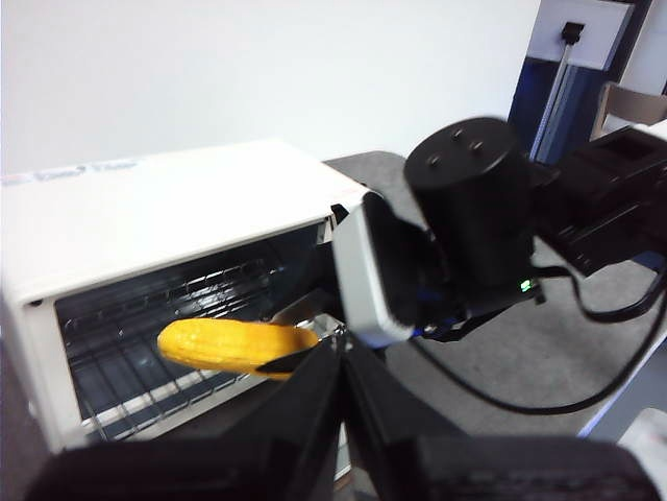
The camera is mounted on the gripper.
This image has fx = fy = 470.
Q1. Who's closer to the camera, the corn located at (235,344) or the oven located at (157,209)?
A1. corn

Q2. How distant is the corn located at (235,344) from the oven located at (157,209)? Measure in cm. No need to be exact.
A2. 20

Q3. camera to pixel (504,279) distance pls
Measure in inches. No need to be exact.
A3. 10

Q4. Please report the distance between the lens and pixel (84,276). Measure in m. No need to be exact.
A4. 0.33

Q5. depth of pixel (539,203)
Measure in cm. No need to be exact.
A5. 26

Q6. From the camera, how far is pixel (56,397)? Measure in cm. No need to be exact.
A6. 34

